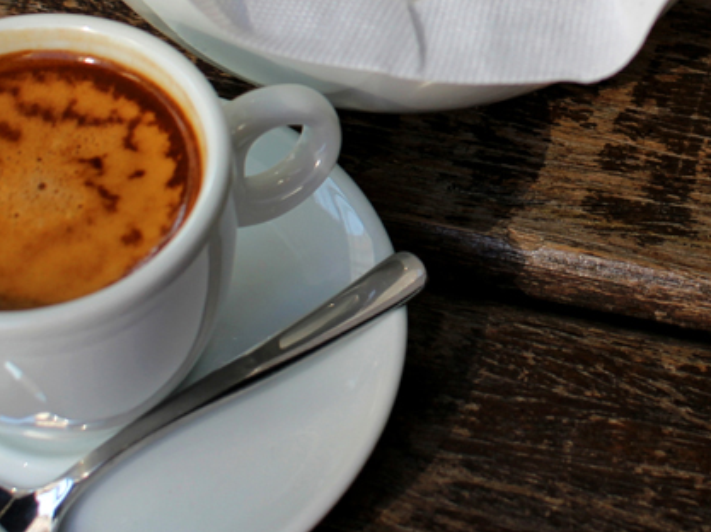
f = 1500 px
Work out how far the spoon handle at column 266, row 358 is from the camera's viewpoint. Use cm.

~25.6 centimetres

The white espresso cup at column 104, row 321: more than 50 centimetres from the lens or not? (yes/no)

No

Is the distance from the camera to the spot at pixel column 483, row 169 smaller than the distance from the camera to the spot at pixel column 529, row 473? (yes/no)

No

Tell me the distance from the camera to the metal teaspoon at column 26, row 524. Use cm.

~23.8 centimetres

